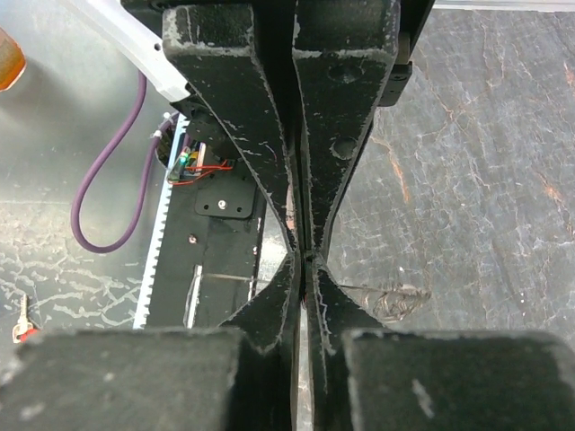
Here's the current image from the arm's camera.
Please identify which of the point at (5, 323) and the point at (107, 113) is nearest the camera. the point at (5, 323)
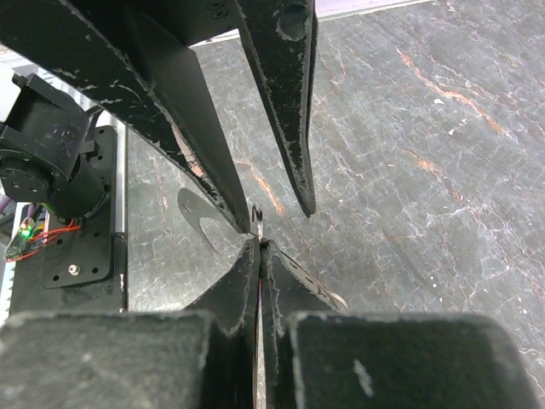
Please identify which of the point at (160, 367) and the point at (377, 101) is nearest the camera. the point at (160, 367)
